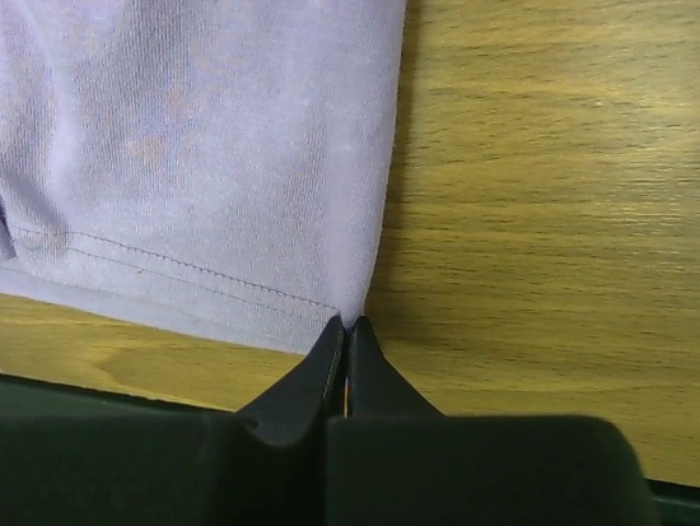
Operator: Which lies at the greater depth: the spot at x=215, y=334 or the spot at x=321, y=139? Tell me briefly.
Robot: The spot at x=215, y=334, I'd say.
Operator: What's the z-distance of the spot at x=167, y=7 from the camera? Tell me briefly.
Robot: 11.7 cm from the camera.
Operator: The spot at x=337, y=9 and the spot at x=283, y=257: which of them is farther from the lens? Answer in a sentence.
Robot: It would be the spot at x=283, y=257.
Operator: Depth estimate for the spot at x=103, y=9, please. Tell me briefly.
Robot: Maybe 12.1 cm.
Operator: How far does the camera sit from the spot at x=285, y=64? Tell me briefly.
Robot: Somewhere near 11.6 cm.
Operator: Say how far the spot at x=167, y=7 is from the spot at x=103, y=9. Answer in a sentence.
Robot: It's about 1.7 cm.
